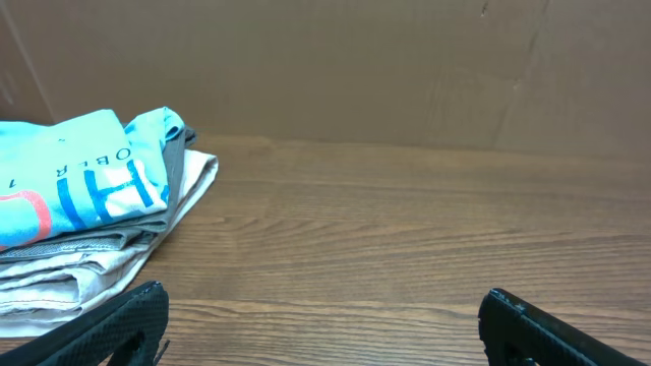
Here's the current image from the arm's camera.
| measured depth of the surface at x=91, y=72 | 53.7 centimetres |
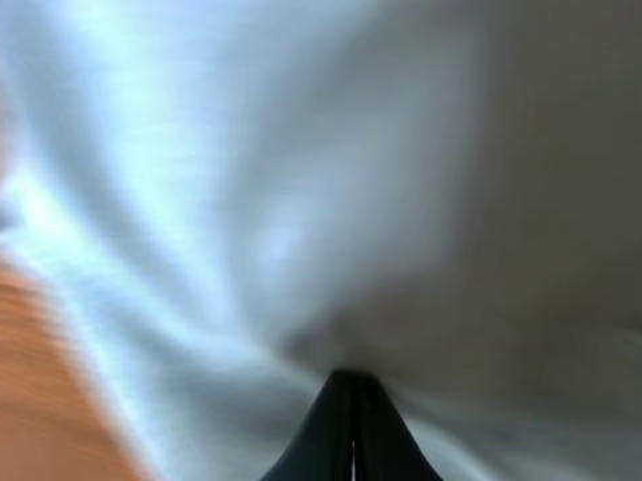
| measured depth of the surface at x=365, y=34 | 8.4 centimetres |
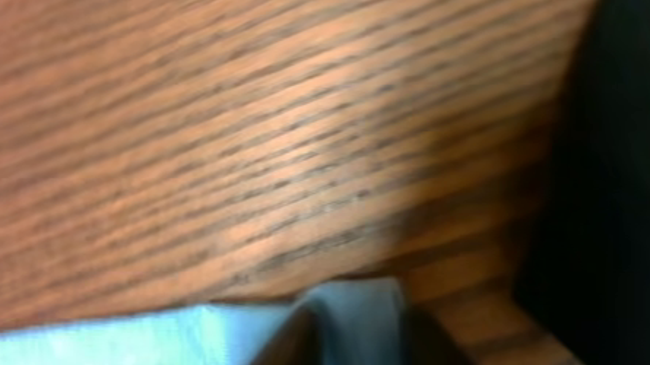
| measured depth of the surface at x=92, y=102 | 10.5 centimetres |
